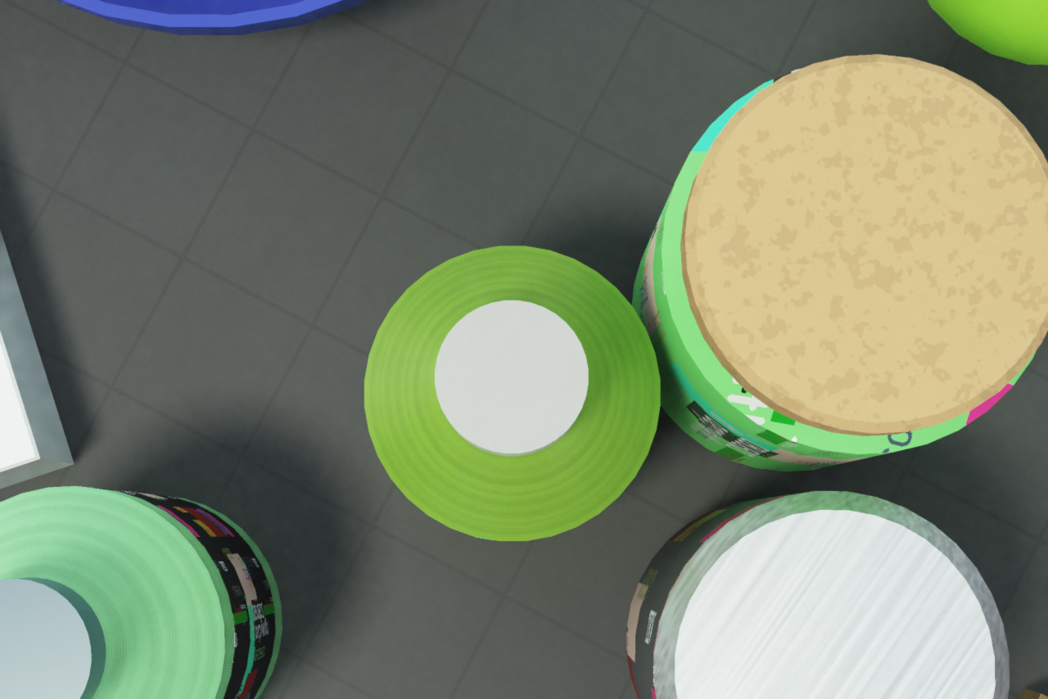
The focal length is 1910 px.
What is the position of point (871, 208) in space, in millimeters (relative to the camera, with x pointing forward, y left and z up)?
(378, -69, 28)

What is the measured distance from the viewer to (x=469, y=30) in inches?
20.41

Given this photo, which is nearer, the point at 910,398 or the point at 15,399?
the point at 910,398

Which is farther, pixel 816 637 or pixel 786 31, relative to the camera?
pixel 786 31

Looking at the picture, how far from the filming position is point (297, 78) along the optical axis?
1.696 ft

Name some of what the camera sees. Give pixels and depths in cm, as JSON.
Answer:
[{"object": "bottle", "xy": [512, 393], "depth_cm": 37.2}]

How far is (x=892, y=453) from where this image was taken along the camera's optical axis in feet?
1.67

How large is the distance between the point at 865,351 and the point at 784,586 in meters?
0.05

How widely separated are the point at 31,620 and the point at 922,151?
0.20 metres

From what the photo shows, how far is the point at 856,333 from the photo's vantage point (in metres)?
0.38

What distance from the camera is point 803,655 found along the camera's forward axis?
1.291 feet

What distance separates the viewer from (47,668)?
1.186 ft

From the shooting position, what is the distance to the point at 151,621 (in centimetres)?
38.9

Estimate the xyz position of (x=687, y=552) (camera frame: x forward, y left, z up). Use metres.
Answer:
(0.417, -0.036, -0.044)

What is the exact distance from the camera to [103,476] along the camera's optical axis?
19.94 inches

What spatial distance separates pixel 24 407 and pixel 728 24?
8.31 inches

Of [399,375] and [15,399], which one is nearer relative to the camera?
[399,375]

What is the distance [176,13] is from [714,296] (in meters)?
0.18
